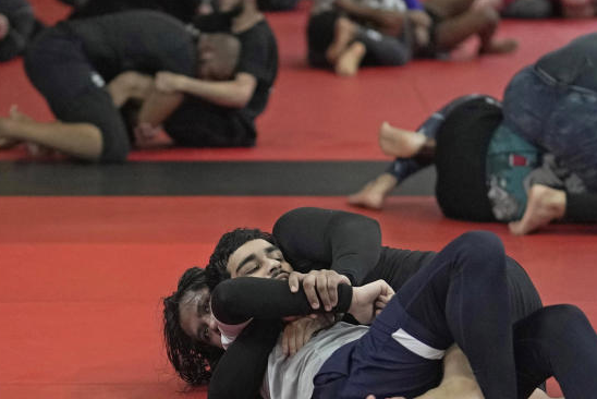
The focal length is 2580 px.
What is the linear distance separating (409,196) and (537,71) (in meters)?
1.72

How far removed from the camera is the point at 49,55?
12004 millimetres

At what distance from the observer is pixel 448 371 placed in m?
5.61

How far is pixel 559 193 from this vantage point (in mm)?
9585

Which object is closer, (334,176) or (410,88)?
(334,176)

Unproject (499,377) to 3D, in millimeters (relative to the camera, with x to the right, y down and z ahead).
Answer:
(430, 381, 5502)

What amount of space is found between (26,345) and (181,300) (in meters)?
1.04

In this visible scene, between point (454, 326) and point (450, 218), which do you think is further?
point (450, 218)

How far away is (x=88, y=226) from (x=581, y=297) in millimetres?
2405

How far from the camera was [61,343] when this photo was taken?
751 cm

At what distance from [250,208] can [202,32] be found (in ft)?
7.81

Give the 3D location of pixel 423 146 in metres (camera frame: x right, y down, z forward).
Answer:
(0.49, -0.21, 10.13)

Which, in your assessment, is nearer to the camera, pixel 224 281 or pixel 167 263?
pixel 224 281

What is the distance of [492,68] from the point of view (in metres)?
16.9

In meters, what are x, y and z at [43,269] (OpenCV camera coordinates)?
(-0.88, 0.24, 8.95)

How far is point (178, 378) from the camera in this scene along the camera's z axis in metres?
7.02

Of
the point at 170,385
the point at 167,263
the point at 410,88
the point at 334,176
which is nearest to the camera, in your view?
the point at 170,385

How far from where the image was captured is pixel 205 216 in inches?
406

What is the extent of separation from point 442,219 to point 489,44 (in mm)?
7671

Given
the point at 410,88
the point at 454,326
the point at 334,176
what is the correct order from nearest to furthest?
the point at 454,326 < the point at 334,176 < the point at 410,88

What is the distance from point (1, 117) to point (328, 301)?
21.1ft

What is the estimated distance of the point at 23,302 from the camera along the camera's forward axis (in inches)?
326

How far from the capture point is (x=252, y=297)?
19.5 ft
